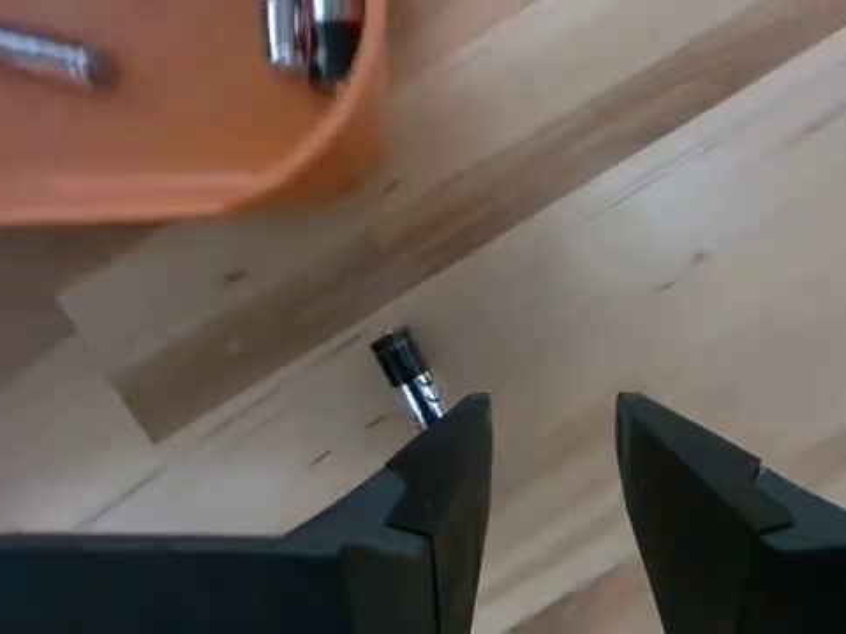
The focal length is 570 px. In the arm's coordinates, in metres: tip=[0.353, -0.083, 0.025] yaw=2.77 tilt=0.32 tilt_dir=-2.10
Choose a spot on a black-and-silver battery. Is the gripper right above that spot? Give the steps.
Black-and-silver battery: pixel (397, 353)
Where the gripper would land: (540, 388)
Error right in the image ≈ -0.037 m
Error up in the image ≈ 0.010 m
Image right, in the arm's axes = (cos(yaw), sin(yaw)) = (cos(2.77), sin(2.77)) = (-0.932, 0.363)
Image up, in the arm's axes = (-sin(yaw), cos(yaw)) = (-0.363, -0.932)
Move = error right * image right + error up * image up = -0.037 * (-0.932, 0.363) + 0.010 * (-0.363, -0.932) = (0.031, -0.023) m
Goal = tip + move = (0.353, -0.083) + (0.031, -0.023) = (0.384, -0.106) m
Distance to move = sqrt(0.031^2 + (-0.023)^2) = 0.039 m
Lined up (within 0.02 m)? 0.039 >= 0.02, so no
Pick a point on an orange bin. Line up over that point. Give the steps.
Orange bin: pixel (210, 138)
Where the gripper would land: (540, 388)
Error right in the image ≈ -0.083 m
Error up in the image ≈ 0.064 m
Image right, in the arm's axes = (cos(yaw), sin(yaw)) = (cos(2.77), sin(2.77)) = (-0.932, 0.363)
Image up, in the arm's axes = (-sin(yaw), cos(yaw)) = (-0.363, -0.932)
Move = error right * image right + error up * image up = -0.083 * (-0.932, 0.363) + 0.064 * (-0.363, -0.932) = (0.054, -0.090) m
Goal = tip + move = (0.353, -0.083) + (0.054, -0.090) = (0.407, -0.173) m
Distance to move = sqrt(0.054^2 + (-0.090)^2) = 0.105 m
Already lined up (within 0.02 m)? 0.105 >= 0.02, so no
